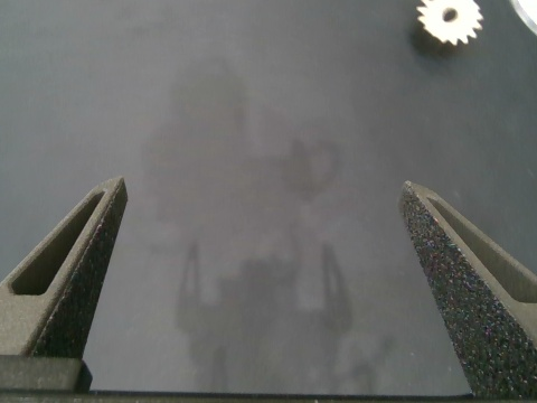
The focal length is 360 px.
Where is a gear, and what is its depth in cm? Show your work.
Position in the image: (450, 18)
Edge pixels: (422, 22), (479, 22)
Size in pixels = 479 − 422 = 57 px
Real size ≈ 4.2 cm
Depth = focal length × real size / size in pixels = 360 × 4.2 / 57 = 26.5 cm
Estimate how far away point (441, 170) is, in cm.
28.6
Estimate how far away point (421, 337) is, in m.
0.271
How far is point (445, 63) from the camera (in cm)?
29.6
